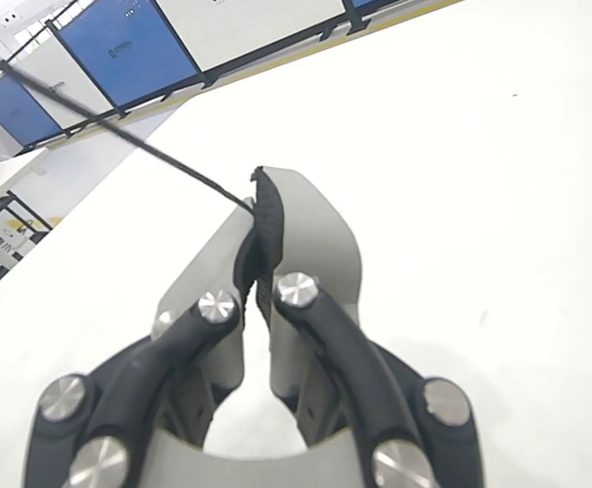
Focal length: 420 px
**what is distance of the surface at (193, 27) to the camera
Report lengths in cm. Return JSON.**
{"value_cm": 272}

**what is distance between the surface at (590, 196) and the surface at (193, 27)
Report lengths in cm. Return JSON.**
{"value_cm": 312}

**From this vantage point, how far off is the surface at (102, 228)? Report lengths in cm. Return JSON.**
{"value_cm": 46}

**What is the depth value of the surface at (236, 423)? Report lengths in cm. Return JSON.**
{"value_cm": 20}

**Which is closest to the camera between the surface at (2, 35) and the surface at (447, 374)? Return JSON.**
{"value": "surface at (447, 374)"}

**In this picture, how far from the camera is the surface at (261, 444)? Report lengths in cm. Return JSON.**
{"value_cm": 19}

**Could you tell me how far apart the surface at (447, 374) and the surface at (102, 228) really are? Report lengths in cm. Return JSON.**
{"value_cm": 42}

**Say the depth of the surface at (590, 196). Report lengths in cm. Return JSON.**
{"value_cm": 20}

